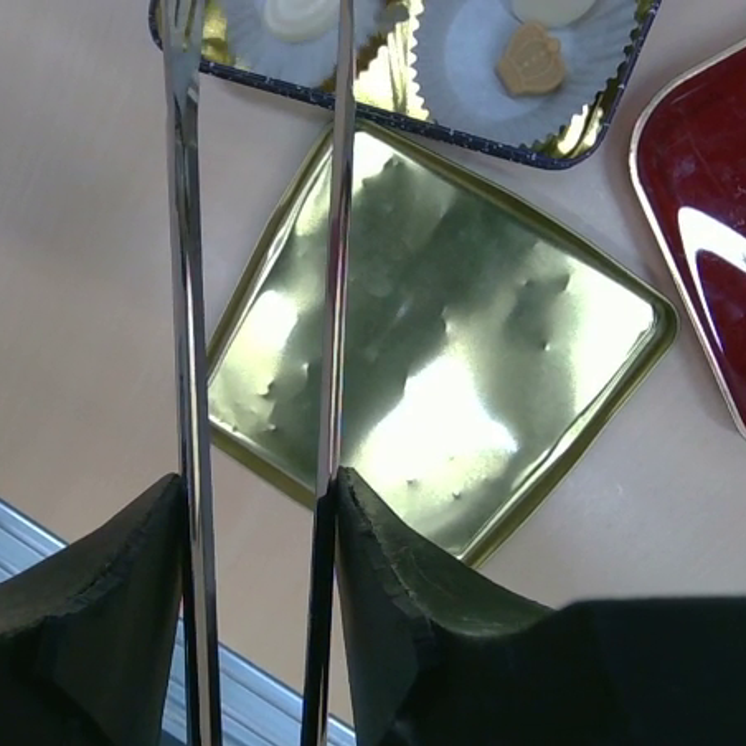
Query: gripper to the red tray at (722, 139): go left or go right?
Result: I'd say right.
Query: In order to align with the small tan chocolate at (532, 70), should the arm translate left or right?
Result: right
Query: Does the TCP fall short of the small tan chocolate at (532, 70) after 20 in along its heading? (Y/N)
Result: N
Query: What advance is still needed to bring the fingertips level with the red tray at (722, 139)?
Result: Estimated 15.7 cm.
